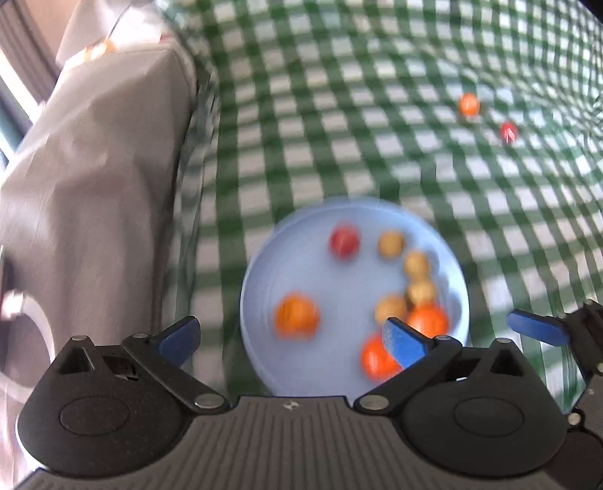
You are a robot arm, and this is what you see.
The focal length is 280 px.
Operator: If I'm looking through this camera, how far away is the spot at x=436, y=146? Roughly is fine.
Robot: About 33 cm.
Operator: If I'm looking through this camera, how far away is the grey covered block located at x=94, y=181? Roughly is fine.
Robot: About 18 cm.
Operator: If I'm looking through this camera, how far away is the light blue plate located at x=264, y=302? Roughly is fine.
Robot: About 23 cm.
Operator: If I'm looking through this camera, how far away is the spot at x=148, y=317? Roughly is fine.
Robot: About 21 cm.
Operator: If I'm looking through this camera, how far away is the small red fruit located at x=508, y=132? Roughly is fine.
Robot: About 31 cm.
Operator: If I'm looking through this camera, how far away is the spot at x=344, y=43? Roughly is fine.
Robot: About 38 cm.
